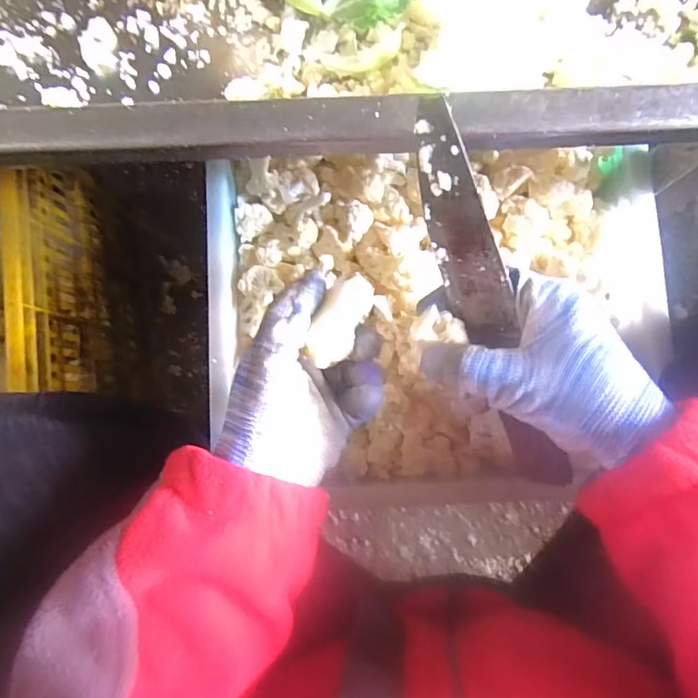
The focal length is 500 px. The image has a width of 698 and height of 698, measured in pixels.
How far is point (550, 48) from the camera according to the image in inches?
10.59

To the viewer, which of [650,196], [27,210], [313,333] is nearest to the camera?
[313,333]

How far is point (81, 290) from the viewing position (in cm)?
51.4

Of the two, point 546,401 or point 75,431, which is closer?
point 546,401

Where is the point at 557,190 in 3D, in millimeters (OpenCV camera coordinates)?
(160, -121, 385)

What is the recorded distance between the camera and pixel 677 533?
0.205 meters

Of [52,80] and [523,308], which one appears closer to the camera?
[523,308]

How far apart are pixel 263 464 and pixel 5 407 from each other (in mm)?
148

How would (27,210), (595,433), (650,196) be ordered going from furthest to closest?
(27,210) → (650,196) → (595,433)

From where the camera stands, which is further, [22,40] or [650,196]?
[650,196]

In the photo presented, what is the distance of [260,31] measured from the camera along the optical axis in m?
0.283

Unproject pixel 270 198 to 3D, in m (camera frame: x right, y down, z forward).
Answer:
(-0.065, -0.125, 0.416)

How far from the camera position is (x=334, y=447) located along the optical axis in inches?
10.95

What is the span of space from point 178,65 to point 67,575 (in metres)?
0.271

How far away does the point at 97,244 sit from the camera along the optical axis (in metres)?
0.560

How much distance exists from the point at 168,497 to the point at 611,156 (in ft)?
1.345

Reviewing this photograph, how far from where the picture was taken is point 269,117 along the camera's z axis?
22.4 centimetres

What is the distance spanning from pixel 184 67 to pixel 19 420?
0.216 m

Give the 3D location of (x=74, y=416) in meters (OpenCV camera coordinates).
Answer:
(-0.157, 0.039, 0.285)

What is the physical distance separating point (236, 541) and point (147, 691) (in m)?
0.067

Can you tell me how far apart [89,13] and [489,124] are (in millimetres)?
241

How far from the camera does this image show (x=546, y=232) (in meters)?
0.411

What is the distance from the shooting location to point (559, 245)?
414 mm
